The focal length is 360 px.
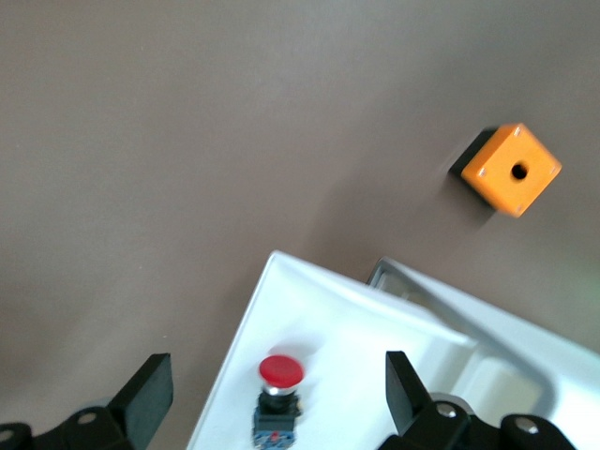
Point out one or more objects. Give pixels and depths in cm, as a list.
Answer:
- orange box (510,170): 40.3 cm
- button (280,372): 29.6 cm

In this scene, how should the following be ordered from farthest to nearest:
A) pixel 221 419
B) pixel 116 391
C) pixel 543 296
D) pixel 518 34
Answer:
pixel 543 296
pixel 116 391
pixel 518 34
pixel 221 419

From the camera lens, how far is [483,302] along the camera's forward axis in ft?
1.652

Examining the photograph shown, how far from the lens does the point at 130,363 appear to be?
0.464 meters

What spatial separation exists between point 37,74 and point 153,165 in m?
0.149

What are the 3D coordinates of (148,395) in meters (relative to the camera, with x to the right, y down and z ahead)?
(-0.054, 0.059, 0.127)

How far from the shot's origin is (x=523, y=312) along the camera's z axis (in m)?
0.517

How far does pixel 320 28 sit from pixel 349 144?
0.133 metres

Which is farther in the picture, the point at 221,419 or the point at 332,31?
the point at 332,31

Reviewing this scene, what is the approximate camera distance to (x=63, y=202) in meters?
0.415

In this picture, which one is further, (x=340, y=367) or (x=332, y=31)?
(x=332, y=31)

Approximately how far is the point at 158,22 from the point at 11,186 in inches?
9.72

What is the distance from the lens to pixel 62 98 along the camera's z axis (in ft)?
1.286

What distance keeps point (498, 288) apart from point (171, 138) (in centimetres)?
47.2

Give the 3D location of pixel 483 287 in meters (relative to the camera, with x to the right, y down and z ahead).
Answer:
(0.251, 0.084, 0.500)

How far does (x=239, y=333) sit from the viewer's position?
1.000 feet

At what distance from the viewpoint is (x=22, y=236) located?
0.418 meters

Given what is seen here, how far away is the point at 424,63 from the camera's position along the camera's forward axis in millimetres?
427
